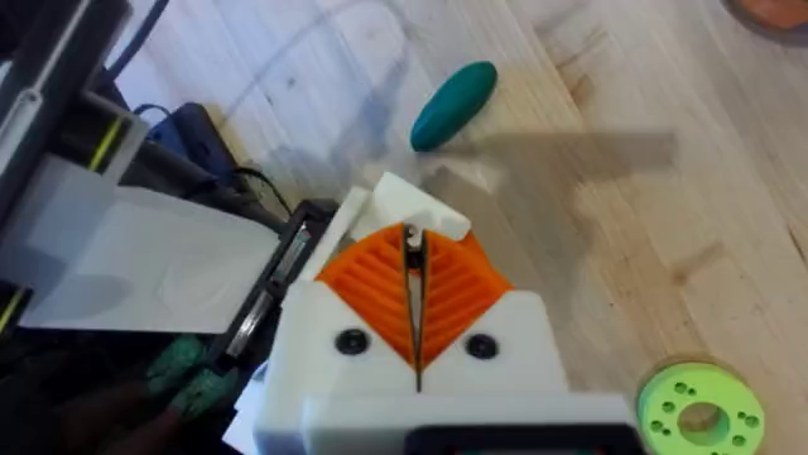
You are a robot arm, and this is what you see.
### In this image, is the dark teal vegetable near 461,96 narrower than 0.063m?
Yep

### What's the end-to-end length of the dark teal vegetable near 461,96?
0.088m

